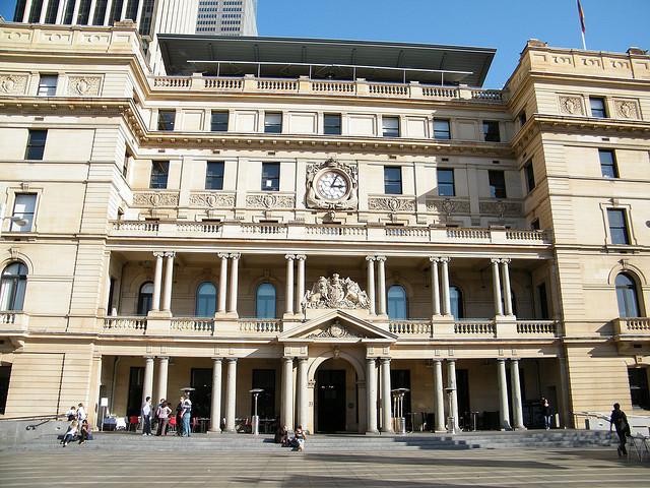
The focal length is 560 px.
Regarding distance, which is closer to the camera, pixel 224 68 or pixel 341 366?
pixel 341 366

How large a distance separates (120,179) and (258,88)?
11085 mm

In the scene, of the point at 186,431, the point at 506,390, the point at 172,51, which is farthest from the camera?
the point at 172,51

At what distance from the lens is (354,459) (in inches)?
824

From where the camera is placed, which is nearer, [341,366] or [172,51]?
[341,366]

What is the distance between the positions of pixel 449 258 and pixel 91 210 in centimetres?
2027

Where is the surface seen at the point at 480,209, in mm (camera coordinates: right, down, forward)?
(10100, -2204, 36031)

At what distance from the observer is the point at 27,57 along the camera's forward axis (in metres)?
33.1

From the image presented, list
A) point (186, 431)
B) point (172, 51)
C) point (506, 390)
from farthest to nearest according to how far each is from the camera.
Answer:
point (172, 51), point (506, 390), point (186, 431)

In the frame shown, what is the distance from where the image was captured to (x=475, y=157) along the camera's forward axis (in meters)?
37.0

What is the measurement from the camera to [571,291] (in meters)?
31.3

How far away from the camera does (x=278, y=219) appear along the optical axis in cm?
3475

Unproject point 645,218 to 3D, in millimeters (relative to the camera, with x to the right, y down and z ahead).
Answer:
(18994, -1535, 32969)

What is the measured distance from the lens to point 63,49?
33.2 m

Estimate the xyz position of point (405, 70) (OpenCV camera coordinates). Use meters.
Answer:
(5.80, -12.44, 39.97)

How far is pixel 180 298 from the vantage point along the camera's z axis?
33.6 meters

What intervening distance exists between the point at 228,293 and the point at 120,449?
1168 cm

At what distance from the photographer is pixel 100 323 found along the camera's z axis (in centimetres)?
2955

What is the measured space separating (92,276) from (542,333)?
2486cm

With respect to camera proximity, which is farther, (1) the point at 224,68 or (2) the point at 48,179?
(1) the point at 224,68

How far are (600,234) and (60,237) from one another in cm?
3062

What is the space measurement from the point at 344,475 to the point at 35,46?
31.0m

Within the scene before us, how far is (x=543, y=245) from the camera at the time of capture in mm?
32031
